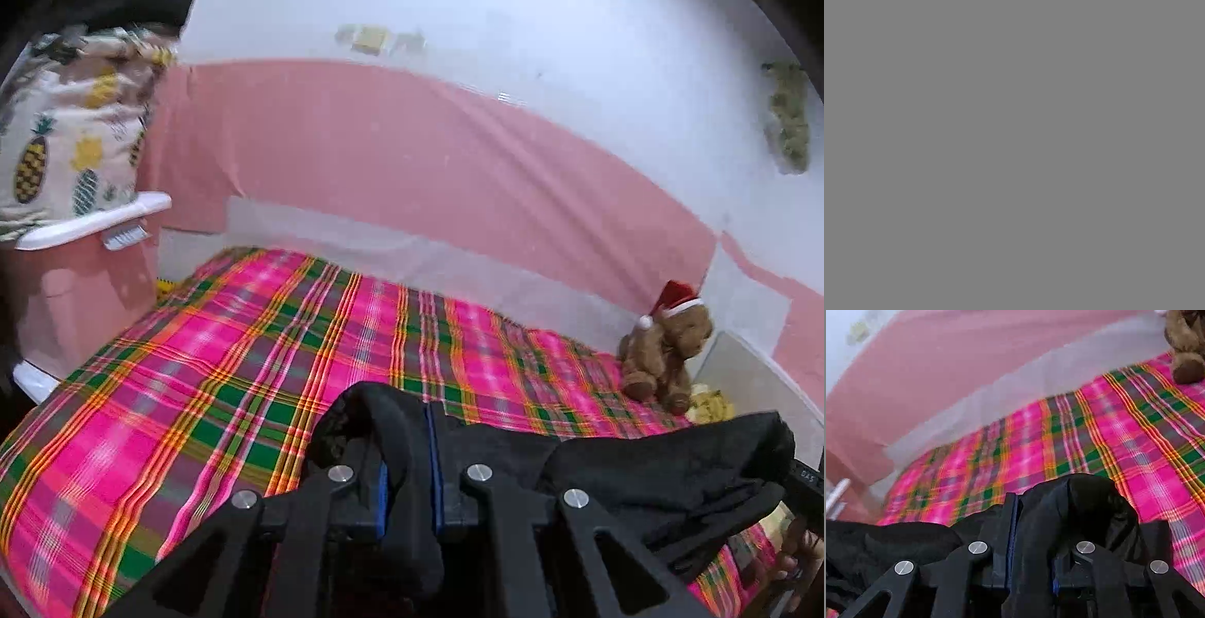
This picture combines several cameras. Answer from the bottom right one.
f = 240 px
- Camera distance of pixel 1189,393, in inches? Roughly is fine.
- Approximately 19 inches.
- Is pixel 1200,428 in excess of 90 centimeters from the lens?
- No.
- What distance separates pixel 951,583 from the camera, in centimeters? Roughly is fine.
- Approximately 6 centimeters.
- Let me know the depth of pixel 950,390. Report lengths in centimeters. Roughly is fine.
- Approximately 91 centimeters.
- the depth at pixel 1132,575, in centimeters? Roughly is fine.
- Approximately 6 centimeters.
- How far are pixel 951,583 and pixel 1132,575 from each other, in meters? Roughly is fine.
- Approximately 0.05 meters.
